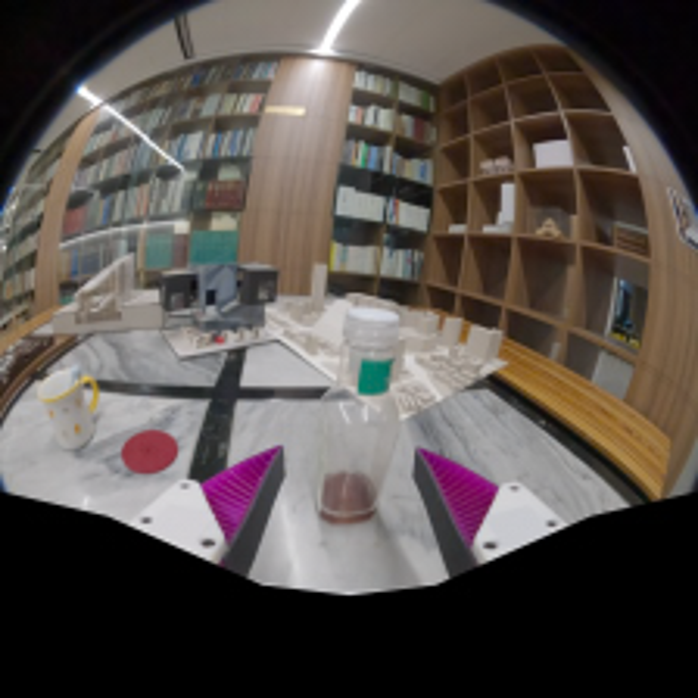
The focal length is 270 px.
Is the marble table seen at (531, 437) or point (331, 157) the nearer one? the marble table seen at (531, 437)
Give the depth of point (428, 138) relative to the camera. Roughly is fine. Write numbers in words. seven feet
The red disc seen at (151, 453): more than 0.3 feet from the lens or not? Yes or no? yes
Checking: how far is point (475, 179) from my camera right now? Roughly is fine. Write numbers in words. six feet
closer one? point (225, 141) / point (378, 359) point (378, 359)
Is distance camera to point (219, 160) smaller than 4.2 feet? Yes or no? no
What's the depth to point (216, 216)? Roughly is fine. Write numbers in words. six feet
